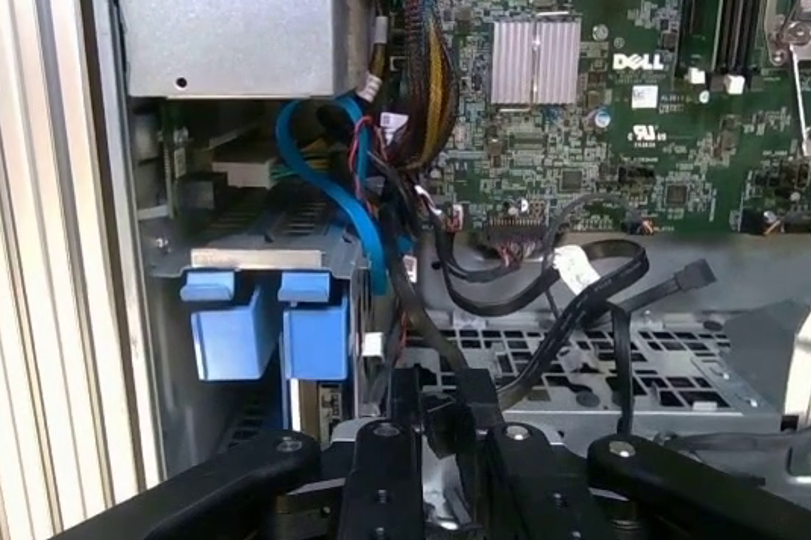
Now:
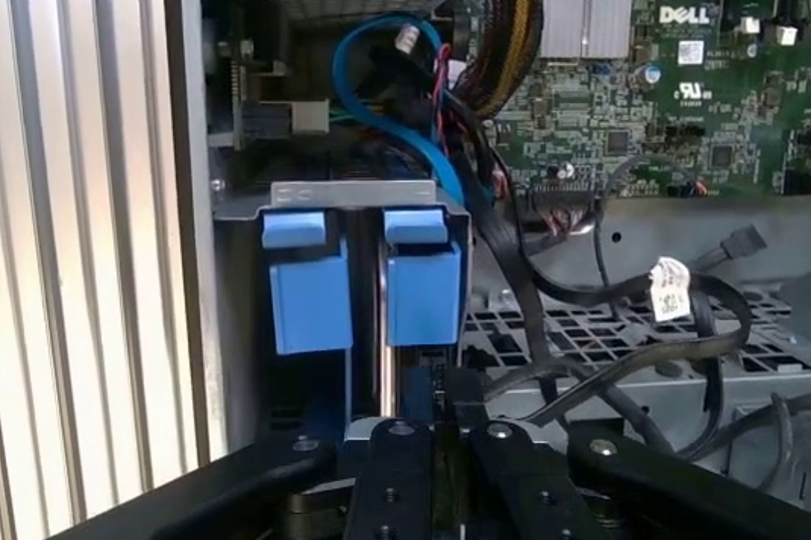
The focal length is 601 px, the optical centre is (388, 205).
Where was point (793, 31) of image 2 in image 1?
[741, 80]
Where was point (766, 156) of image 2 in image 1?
[722, 196]
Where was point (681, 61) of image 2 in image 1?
[635, 105]
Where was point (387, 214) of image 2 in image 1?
[284, 276]
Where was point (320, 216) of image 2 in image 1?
[231, 275]
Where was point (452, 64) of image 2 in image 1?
[394, 119]
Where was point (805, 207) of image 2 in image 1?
[767, 244]
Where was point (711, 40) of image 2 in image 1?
[665, 84]
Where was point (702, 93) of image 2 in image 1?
[656, 135]
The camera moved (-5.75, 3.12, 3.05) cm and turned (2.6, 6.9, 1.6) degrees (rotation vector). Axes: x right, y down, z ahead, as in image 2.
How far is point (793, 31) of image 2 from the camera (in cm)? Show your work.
Same point in image 1: (741, 80)
Lens distortion: small
With the camera's turn undone = (741, 80) rotated by (-2.6, -6.9, -1.6) degrees = (644, 107)
Disparity in x = 644 - 793 = -149 px
Pixels from centre = 644 - 388 = 256 px
Depth = (focal length × move right - pixels from centre × move ahead) / disparity = (601 × (-5.75) - 256 × 3.05) / (-149) = (-3455.75 - 780.8) / (-149) = -4236.55 / (-149) = 28.4 cm
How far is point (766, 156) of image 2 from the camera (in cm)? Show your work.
Same point in image 1: (722, 196)
Lens distortion: small
With the camera's turn undone = (722, 196) rotated by (-2.6, -6.9, -1.6) degrees = (633, 215)
Disparity in x = 633 - 766 = -133 px
Pixels from centre = 633 - 388 = 245 px
Depth = (focal length × move right - pixels from centre × move ahead) / disparity = (601 × (-5.75) - 245 × 3.05) / (-133) = (-3455.75 - 747.25) / (-133) = -4203 / (-133) = 31.6 cm
